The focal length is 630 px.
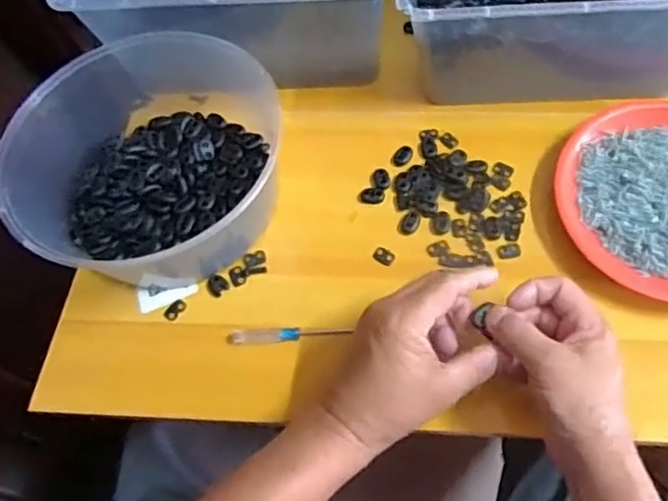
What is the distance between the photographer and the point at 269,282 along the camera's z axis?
0.555 meters

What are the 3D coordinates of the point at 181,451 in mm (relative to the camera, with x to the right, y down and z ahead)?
(-142, 188, 639)

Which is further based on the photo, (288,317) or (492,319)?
(288,317)

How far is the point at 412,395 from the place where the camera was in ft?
1.376

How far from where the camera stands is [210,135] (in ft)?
1.993

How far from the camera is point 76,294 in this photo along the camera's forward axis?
570 millimetres

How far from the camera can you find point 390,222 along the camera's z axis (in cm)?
55.8

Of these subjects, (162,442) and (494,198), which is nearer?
(494,198)

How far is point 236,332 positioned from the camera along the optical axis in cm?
53.1

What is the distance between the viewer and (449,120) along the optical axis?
1.979 feet

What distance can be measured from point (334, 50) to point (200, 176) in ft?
0.573

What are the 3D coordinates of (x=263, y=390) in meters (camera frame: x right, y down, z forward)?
(-0.053, 0.107, 0.511)

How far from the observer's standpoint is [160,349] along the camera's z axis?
1.775 feet

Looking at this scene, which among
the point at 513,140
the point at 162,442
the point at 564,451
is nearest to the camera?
the point at 564,451

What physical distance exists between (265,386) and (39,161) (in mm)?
287

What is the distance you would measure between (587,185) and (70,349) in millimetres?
455

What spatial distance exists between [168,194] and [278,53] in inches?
6.66

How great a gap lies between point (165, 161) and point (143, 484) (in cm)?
30.3

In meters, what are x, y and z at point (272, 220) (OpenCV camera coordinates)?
(-0.054, -0.029, 0.574)

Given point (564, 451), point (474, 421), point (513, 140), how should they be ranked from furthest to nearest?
point (513, 140)
point (474, 421)
point (564, 451)

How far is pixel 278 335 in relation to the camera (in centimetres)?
52.7

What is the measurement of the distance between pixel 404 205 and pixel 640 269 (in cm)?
20.4
